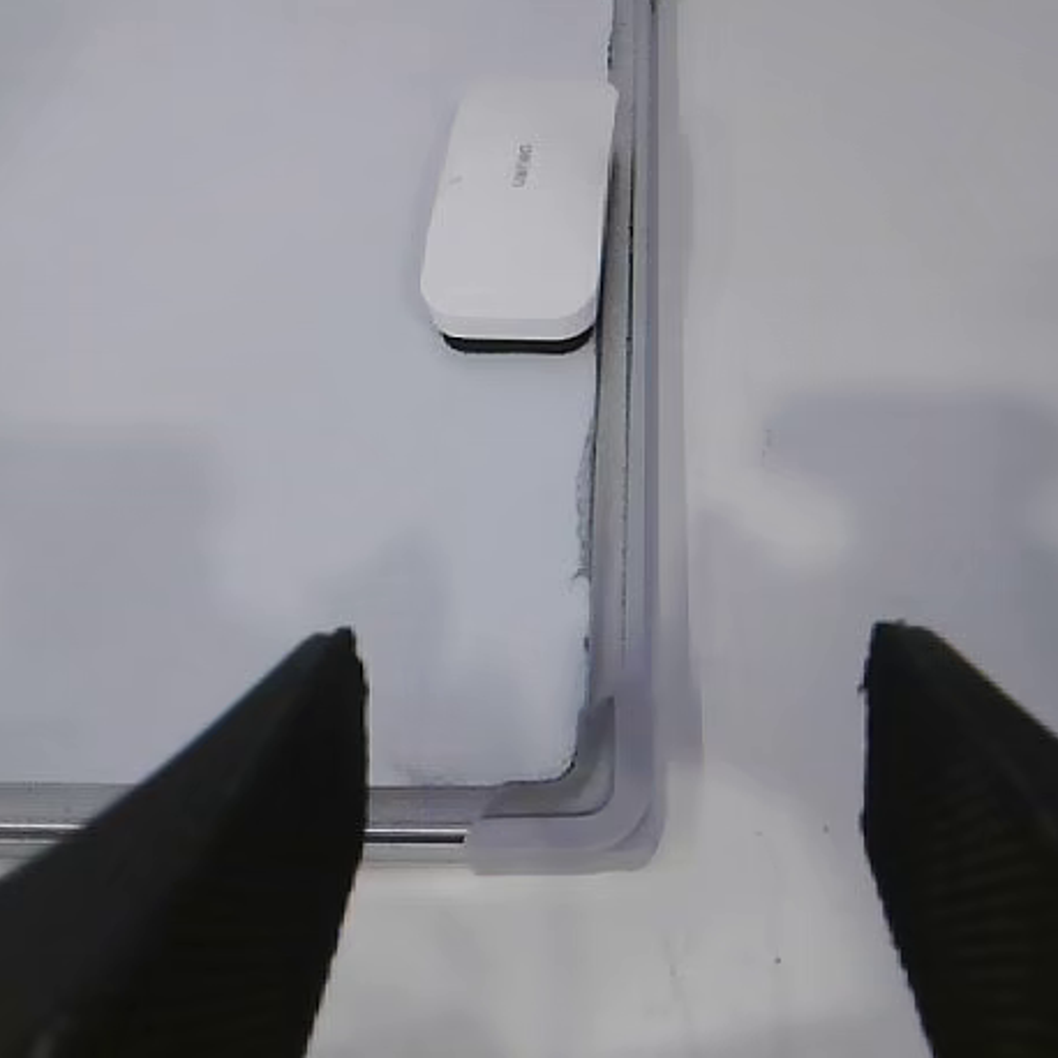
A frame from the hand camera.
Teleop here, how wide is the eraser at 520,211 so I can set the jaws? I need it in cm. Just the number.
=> 6.3
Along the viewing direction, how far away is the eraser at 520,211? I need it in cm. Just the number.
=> 40.2
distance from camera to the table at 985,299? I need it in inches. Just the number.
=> 16.5
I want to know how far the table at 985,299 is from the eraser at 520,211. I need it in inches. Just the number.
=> 6.8
